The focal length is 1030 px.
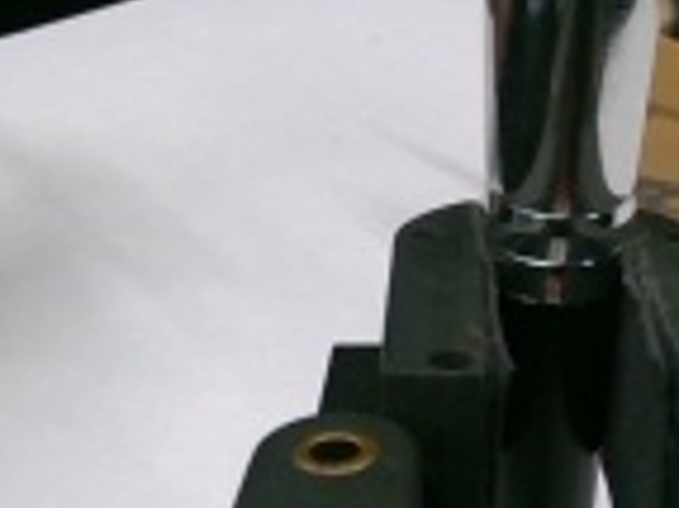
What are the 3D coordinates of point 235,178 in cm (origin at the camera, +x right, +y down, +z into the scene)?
(-3.7, -2.8, 38.4)

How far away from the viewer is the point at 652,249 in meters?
0.092

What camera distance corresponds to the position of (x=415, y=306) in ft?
0.273

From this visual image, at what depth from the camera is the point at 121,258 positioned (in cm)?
34.4

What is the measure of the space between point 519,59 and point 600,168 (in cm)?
1.2

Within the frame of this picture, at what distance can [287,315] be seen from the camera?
12.02 inches

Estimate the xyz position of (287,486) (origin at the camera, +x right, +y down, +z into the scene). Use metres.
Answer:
(-0.003, 0.015, 0.066)

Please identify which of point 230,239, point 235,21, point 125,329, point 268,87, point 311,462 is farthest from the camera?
point 235,21

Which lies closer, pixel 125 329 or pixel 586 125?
pixel 586 125

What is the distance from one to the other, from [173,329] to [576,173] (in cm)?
23.1

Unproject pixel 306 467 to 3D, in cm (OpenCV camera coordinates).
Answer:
(-0.2, 1.4, 6.8)

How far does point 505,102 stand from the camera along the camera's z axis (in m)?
0.088

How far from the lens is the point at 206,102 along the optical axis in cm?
44.9

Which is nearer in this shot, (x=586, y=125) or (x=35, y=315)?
(x=586, y=125)

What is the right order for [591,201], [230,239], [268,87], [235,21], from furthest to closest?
[235,21], [268,87], [230,239], [591,201]

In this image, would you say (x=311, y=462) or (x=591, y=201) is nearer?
(x=311, y=462)

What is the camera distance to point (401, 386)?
74 millimetres

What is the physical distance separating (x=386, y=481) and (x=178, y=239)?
0.290 m

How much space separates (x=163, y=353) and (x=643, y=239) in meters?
0.219

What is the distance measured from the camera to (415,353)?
0.076m

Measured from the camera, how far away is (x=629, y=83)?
0.085 meters

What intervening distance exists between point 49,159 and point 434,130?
5.98 inches

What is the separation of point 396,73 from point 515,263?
37.2 cm
